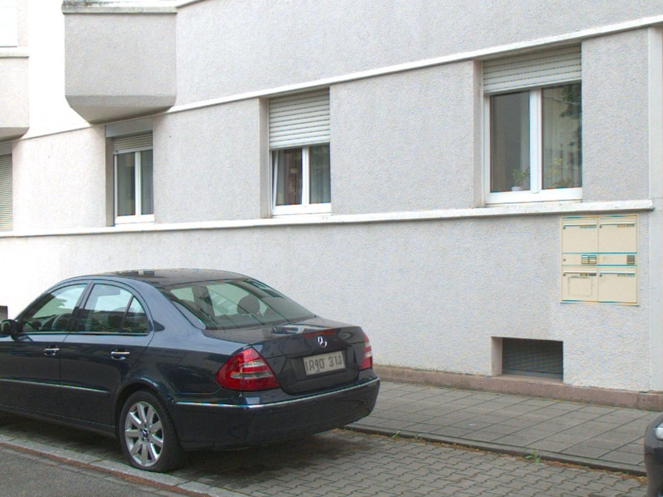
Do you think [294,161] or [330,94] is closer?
[330,94]

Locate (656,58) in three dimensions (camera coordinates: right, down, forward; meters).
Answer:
(2.96, -1.65, 8.39)

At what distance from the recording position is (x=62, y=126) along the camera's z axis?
14651mm

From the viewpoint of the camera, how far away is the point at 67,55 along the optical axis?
12.6 meters

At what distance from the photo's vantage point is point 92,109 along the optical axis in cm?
1287

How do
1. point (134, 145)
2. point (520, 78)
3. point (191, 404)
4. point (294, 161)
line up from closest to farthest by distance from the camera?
1. point (191, 404)
2. point (520, 78)
3. point (294, 161)
4. point (134, 145)

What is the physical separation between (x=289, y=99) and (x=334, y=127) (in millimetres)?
990

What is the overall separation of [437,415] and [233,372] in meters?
2.77

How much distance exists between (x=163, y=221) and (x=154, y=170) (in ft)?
2.45

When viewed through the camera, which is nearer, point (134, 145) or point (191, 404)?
point (191, 404)

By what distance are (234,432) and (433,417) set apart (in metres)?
2.67

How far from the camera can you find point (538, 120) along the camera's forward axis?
9393 millimetres

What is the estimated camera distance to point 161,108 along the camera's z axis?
12.9 metres

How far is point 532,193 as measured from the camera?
9.43 meters

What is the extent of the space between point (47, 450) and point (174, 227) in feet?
18.5

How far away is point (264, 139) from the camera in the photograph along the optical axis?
461 inches

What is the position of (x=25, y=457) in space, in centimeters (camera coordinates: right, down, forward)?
(-256, 167, 739)

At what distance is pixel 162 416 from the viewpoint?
6.63m

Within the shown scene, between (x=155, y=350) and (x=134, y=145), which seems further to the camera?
(x=134, y=145)

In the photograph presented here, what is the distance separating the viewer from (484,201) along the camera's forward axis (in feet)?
31.9

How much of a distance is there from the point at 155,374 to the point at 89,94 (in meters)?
7.09

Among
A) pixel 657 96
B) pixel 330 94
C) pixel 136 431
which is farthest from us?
pixel 330 94

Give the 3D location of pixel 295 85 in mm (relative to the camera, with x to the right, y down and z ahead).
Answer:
(-456, -1933, 11244)
